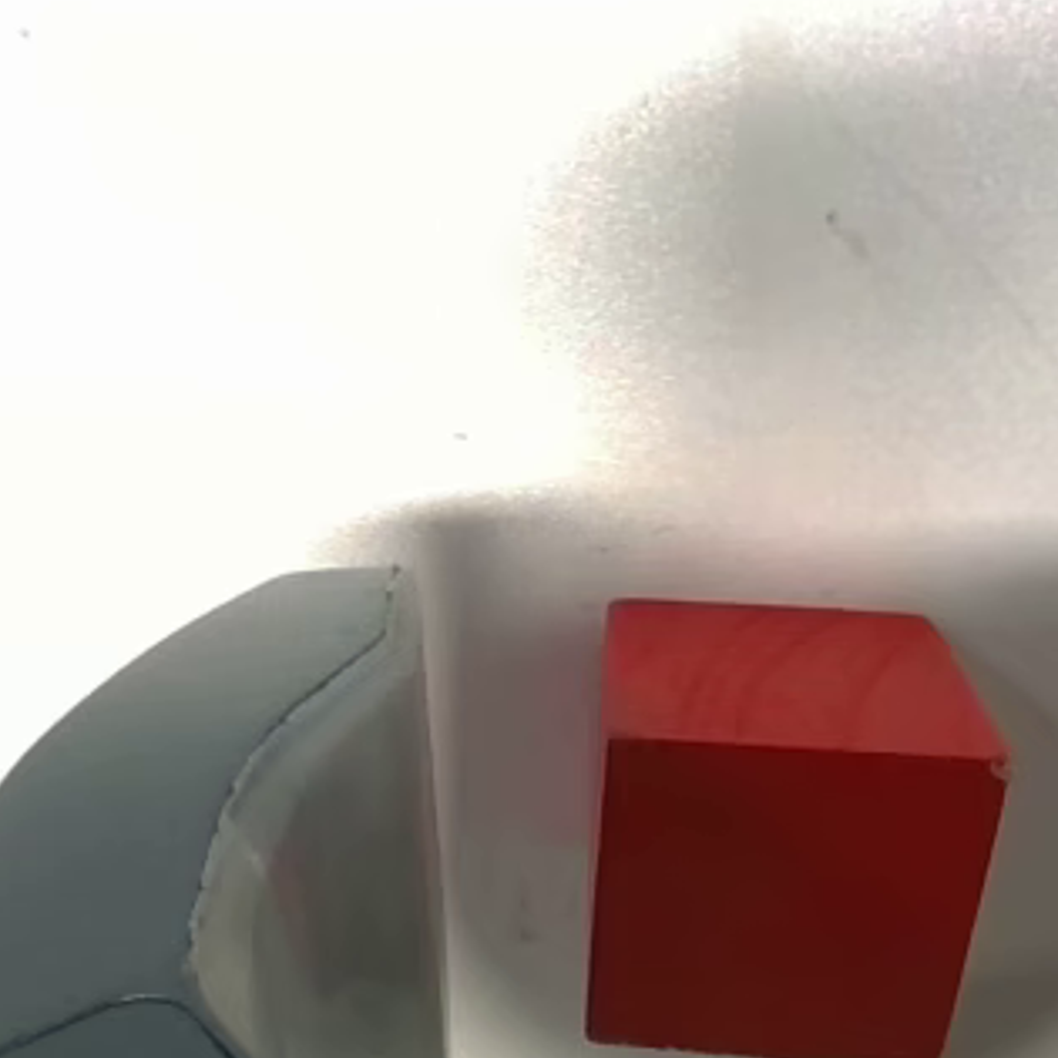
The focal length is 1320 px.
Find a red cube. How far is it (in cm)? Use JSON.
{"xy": [804, 774], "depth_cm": 13.2}
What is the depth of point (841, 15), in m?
0.14
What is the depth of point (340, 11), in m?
0.14
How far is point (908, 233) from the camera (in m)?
0.14
